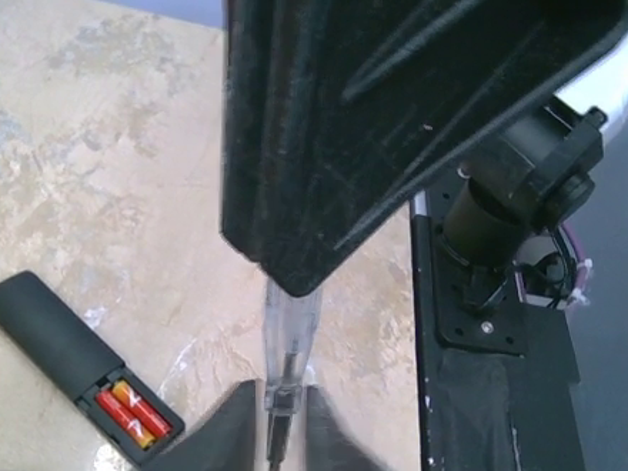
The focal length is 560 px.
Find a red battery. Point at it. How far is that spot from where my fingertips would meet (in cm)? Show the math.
Where the fingertips would meet: pixel (279, 402), depth: about 14.8 cm
Red battery: pixel (122, 390), depth: about 33.2 cm
Ahead = object depth - fingertip depth = 33.2 - 14.8 = 18.4 cm
Right of the fingertips: about -10.4 cm
Down from the fingertips: about 2.4 cm
Distance = sqrt(ahead^2 + right^2 + down^2) = sqrt(18.4^2 + (-10.4)^2 + 2.4^2) = 21.3 cm
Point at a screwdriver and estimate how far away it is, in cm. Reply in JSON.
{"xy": [290, 318], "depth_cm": 12.4}
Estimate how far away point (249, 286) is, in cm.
40.8
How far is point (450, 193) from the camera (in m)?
0.493
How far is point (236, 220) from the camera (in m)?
0.114
